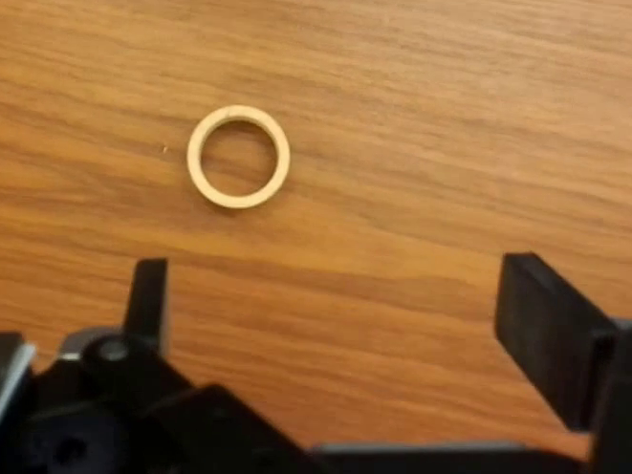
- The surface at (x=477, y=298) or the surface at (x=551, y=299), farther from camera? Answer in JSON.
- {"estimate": "surface at (x=477, y=298)"}
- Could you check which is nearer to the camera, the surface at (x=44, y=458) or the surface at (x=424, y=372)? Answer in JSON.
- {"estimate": "surface at (x=44, y=458)"}
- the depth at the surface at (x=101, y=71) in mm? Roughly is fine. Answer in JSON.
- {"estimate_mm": 289}
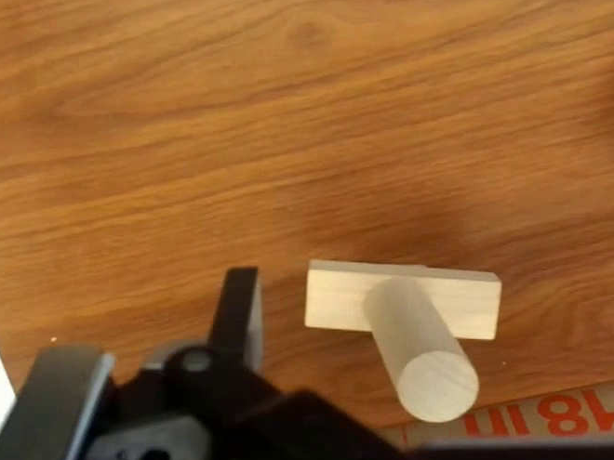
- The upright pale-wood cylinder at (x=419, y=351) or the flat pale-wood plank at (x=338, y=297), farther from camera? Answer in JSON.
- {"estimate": "flat pale-wood plank"}
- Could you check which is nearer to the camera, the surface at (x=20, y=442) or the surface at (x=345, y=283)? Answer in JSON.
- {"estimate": "surface at (x=20, y=442)"}
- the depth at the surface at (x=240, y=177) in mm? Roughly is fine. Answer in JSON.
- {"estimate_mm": 350}
